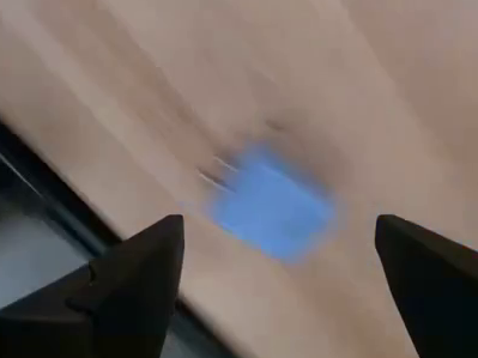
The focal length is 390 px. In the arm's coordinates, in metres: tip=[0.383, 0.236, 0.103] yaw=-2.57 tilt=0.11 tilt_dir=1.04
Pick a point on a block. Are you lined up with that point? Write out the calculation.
Block: at (273, 206)
Where the gripper would land: (290, 118)
Gap right in the image ~ -0.007 m
Gap up in the image ~ -0.046 m
Image right, in the arm's axes = (cos(yaw), sin(yaw)) = (cos(-2.57), sin(-2.57)) = (-0.841, -0.541)
Image up, in the arm's axes = (-sin(yaw), cos(yaw)) = (0.541, -0.841)
Move = gap right * image right + gap up * image up = -0.007 * (-0.841, -0.541) + (-0.046) * (0.541, -0.841) = (-0.019, 0.042) m
Target = tip + move = (0.383, 0.236) + (-0.019, 0.042) = (0.364, 0.278) m
Distance to move = sqrt((-0.019)**2 + 0.042**2) = 0.046 m
Lined up (within 0.02 m)? 0.046 >= 0.02, so no
